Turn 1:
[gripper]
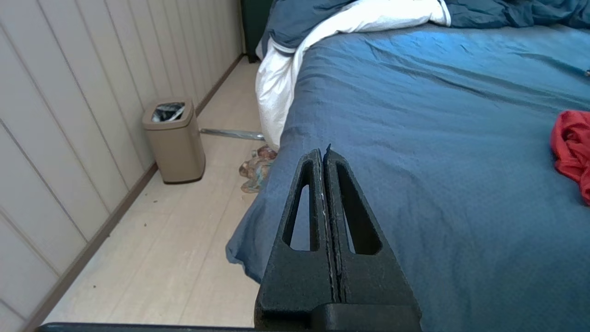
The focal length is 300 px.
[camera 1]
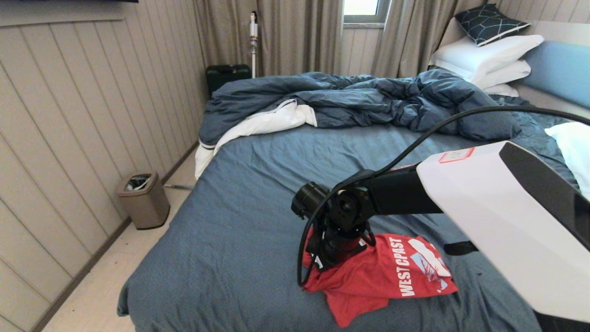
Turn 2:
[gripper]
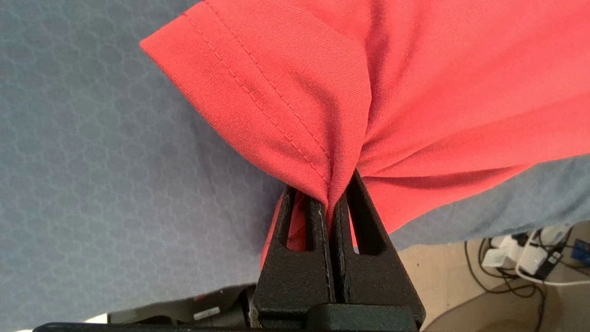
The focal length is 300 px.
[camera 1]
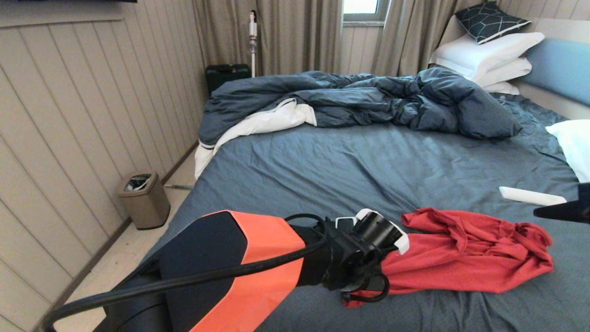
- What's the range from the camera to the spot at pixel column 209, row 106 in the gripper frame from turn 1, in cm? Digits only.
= 146.6
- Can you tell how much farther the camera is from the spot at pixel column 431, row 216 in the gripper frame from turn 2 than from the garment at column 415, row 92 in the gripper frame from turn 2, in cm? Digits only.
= 5.6
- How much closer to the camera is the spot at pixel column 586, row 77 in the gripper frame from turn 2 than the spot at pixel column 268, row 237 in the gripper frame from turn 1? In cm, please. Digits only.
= 23.9
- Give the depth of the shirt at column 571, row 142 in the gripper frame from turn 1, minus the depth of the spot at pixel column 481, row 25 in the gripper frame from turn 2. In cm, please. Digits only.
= 26.5
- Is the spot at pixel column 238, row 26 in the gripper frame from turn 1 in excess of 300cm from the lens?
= No.
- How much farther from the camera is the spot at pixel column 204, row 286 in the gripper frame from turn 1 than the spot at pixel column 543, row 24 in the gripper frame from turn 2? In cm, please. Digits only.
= 62.7
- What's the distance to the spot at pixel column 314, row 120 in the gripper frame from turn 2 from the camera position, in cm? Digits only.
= 11.2
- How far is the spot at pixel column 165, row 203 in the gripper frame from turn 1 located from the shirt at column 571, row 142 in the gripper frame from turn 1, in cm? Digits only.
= 98.6
